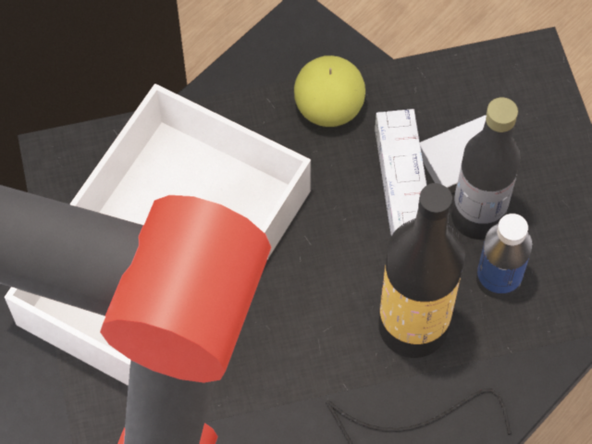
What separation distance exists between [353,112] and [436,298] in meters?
0.312

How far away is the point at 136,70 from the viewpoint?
2225 millimetres

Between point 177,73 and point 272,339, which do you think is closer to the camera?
point 272,339

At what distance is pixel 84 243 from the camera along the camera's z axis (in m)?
1.005

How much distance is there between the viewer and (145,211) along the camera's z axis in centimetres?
170.4

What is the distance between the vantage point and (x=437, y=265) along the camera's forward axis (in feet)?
4.740

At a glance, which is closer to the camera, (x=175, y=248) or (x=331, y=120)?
(x=175, y=248)

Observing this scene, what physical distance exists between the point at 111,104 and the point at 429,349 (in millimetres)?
808

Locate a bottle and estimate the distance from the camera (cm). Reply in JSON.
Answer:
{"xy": [487, 172], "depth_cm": 156.1}

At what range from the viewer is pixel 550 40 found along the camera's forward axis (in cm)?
181.1

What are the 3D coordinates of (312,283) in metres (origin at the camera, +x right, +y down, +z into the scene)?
(0.018, 0.068, 1.667)

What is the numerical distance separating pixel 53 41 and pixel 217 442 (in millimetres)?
665

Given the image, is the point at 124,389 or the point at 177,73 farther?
the point at 177,73

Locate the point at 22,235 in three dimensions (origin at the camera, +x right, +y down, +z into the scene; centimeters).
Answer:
(-18.5, 0.9, 102.3)

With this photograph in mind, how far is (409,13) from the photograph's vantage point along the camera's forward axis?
113.07 inches

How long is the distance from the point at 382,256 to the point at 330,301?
7.9 cm

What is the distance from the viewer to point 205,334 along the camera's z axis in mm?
955

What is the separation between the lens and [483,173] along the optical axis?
1564 mm
